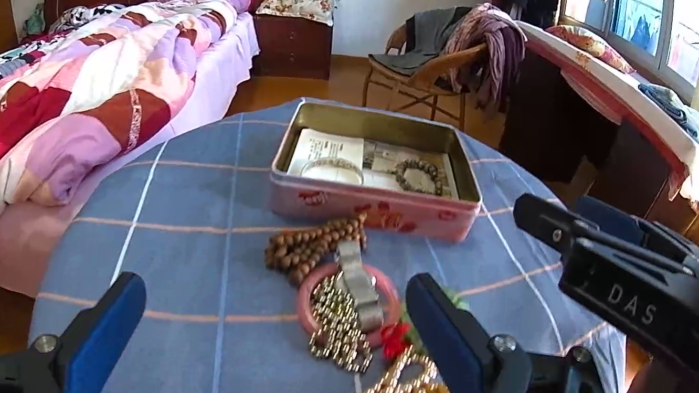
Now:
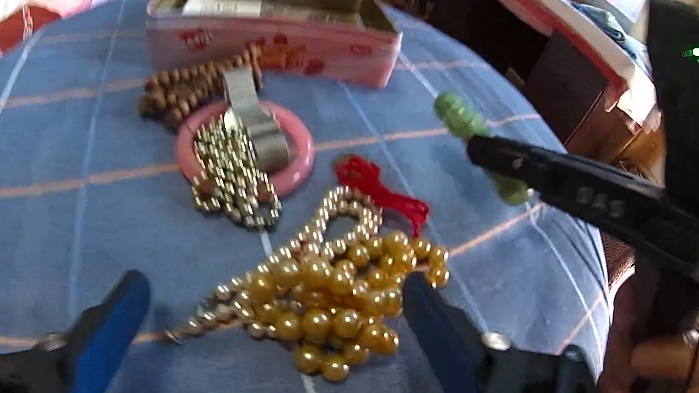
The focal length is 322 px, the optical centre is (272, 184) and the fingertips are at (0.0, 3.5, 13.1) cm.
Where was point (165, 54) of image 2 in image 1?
[285, 205]
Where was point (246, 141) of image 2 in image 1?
[352, 307]
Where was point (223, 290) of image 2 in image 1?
out of view
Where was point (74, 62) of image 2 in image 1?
[200, 194]
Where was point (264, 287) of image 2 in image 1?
out of view
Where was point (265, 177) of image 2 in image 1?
[363, 336]
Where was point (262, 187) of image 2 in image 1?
[360, 343]
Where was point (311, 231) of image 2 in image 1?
[389, 378]
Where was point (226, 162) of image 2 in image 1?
[337, 324]
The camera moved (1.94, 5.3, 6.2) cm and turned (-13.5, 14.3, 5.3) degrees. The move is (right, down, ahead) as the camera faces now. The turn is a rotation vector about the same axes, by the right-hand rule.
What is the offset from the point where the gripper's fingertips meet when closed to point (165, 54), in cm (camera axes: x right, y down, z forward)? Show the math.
Match in image 1: (285, 205)
Lens distortion: too large to triangulate
Estimated depth: about 22.2 cm
Right of the camera: about -8.2 cm
Down from the camera: about -10.0 cm
From the fingertips = (right, down, depth) - fingertips = (-8.2, -10.0, 22.2) - (0.0, 3.5, 13.1) = (-8.2, -13.5, 9.1) cm
Is that point where the fingertips would close? no
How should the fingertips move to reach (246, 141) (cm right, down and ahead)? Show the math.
Match in image 1: (352, 307)
Lens distortion: too large to triangulate
Estimated depth: about 16.3 cm
Right of the camera = (x - centre x) * depth / focal length = (246 - 272) * 16.3 / 322 = -1.3 cm
Down from the camera = (y - centre y) * depth / focal length = (141 - 184) * 16.3 / 322 = -2.2 cm
From the fingertips = (right, down, depth) - fingertips = (-1.3, -2.2, 16.3) - (0.0, 3.5, 13.1) = (-1.3, -5.7, 3.2) cm
Is that point where the fingertips would close? no
